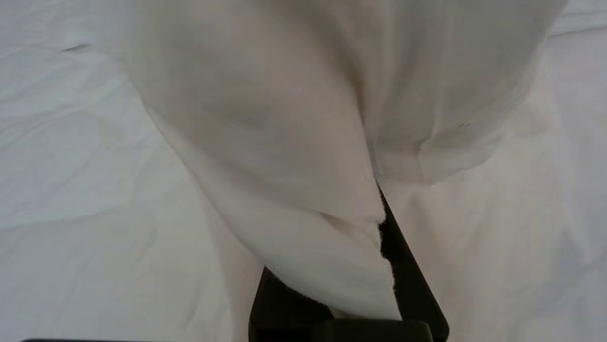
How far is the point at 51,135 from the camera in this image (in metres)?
0.421

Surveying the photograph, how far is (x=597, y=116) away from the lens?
0.708 ft

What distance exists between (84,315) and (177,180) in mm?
143

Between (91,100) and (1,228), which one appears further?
(91,100)

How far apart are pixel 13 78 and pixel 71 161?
0.239 meters

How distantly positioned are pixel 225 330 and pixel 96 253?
15.4 centimetres

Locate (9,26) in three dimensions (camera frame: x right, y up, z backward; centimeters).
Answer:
(-51.8, 25.3, -58.9)

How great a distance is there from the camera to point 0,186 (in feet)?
1.273

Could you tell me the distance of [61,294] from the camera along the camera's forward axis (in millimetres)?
302

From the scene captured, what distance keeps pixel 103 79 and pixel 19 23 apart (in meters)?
0.293

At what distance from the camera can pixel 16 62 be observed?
525 mm

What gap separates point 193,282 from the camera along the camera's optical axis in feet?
0.947

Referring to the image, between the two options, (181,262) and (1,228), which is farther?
(1,228)

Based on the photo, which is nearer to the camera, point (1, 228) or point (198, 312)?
point (198, 312)

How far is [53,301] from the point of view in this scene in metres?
0.300

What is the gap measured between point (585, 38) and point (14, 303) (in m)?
0.527

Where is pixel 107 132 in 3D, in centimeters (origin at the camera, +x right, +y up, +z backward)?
(-23.7, 4.6, -40.6)

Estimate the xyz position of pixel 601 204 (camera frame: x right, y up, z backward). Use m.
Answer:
(0.172, -0.020, -0.199)

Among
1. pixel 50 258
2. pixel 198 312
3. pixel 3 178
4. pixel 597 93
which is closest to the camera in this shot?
pixel 597 93

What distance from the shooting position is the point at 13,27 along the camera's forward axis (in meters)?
0.585

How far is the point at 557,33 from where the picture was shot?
0.866 ft

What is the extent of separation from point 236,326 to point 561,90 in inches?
10.87

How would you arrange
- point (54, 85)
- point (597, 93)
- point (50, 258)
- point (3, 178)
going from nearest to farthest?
point (597, 93) → point (50, 258) → point (3, 178) → point (54, 85)
